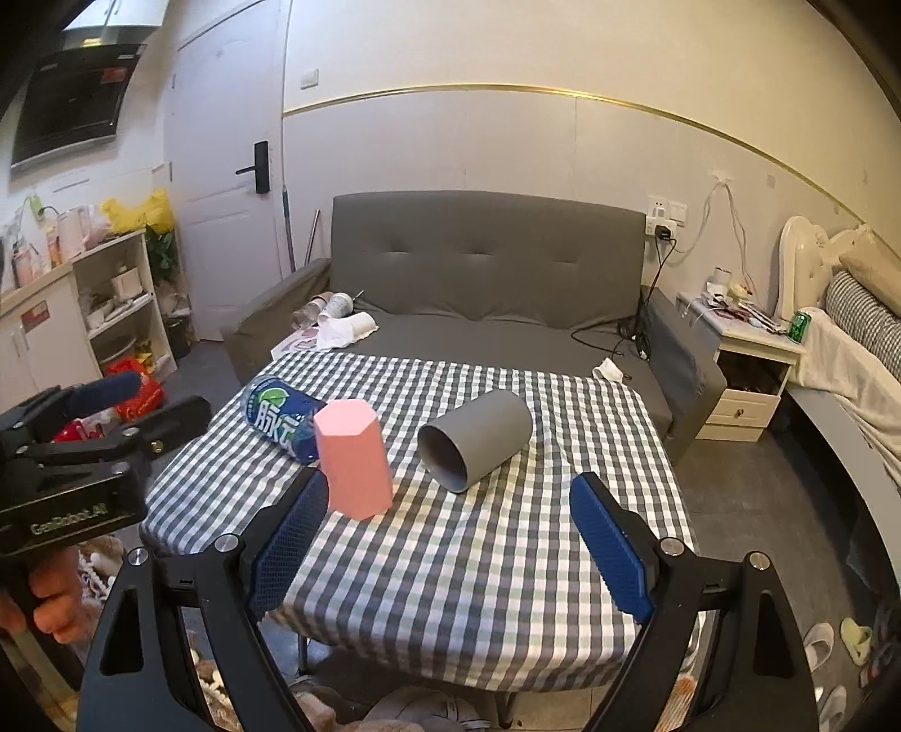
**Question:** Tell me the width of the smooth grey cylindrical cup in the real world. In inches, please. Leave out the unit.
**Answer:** 2.6

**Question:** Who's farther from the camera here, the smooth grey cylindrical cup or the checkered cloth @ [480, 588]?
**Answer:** smooth grey cylindrical cup

